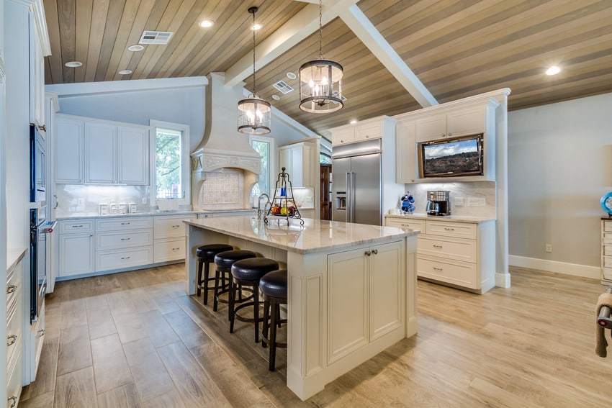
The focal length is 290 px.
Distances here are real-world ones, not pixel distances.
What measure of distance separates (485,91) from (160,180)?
562 centimetres

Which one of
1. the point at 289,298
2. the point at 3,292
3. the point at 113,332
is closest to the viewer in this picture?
the point at 3,292

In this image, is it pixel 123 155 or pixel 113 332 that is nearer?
pixel 113 332

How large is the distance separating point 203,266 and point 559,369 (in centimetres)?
358

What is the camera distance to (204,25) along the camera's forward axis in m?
3.53

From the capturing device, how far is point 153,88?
17.2 feet

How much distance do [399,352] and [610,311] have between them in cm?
147

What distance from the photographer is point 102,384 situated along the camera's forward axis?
189cm

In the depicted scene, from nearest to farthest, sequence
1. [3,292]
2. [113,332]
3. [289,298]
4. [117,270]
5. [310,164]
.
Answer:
[3,292] → [289,298] → [113,332] → [117,270] → [310,164]

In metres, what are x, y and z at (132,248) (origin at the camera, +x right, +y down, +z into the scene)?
(-2.75, 0.71, 4.62)

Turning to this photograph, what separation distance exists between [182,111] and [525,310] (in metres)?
6.06

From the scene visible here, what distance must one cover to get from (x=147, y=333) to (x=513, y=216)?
5.49 meters

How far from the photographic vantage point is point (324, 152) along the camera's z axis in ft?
26.3

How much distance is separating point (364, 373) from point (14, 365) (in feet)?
6.71

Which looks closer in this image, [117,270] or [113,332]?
[113,332]

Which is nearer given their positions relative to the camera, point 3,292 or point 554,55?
point 3,292

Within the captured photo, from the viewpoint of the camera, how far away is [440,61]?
406 centimetres

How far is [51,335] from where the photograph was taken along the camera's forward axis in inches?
100

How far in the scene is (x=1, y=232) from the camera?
1.15m

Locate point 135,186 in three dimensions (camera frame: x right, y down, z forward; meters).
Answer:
(-2.96, -0.31, 5.09)

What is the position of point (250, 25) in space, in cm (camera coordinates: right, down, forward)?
(-73, -237, 389)

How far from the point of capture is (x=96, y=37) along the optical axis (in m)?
3.20

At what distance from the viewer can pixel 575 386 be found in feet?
6.09
